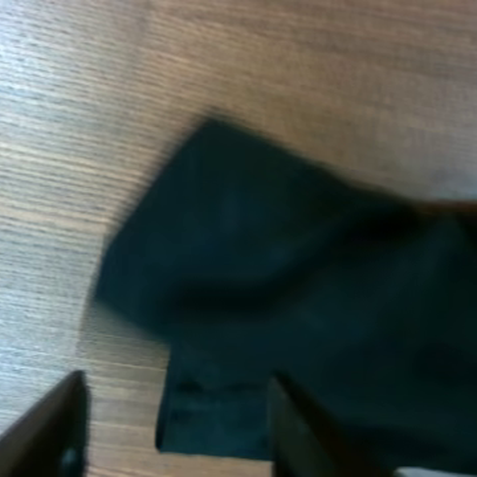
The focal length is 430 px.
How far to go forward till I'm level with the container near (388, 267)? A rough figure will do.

I'd need a view that shows the container, and this one doesn't.

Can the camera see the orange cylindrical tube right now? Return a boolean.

False

